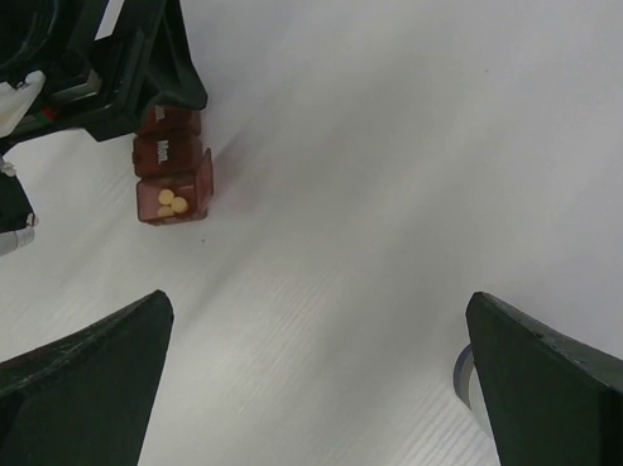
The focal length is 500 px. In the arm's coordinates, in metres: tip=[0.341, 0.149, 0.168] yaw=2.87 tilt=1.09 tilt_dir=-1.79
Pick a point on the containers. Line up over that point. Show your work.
Containers: at (169, 177)
Spot straight below the gripper: (347, 325)
Error right in the picture ≈ -0.109 m
Error up in the picture ≈ 0.089 m
Picture right, in the arm's axes = (cos(yaw), sin(yaw)) = (cos(2.87), sin(2.87)) = (-0.963, 0.268)
Picture up, in the arm's axes = (-sin(yaw), cos(yaw)) = (-0.268, -0.963)
Move = error right × picture right + error up × picture up = -0.109 × (-0.963, 0.268) + 0.089 × (-0.268, -0.963) = (0.081, -0.115) m
Target = tip + move = (0.341, 0.149) + (0.081, -0.115) = (0.422, 0.034) m
Length of the move = √(0.081² + (-0.115)²) = 0.141 m
Lined up before moving (within 0.02 m)? 0.141 ≥ 0.02, so no
